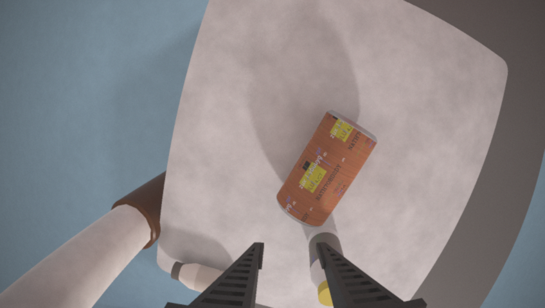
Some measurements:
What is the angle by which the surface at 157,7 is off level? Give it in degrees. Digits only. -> 0
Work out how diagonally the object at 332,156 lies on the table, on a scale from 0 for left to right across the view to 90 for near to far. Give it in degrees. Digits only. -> 61
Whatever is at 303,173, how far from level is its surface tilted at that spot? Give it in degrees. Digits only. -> 48
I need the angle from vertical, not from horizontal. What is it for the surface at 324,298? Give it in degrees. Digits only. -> 90
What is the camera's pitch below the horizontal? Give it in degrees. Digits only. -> 76
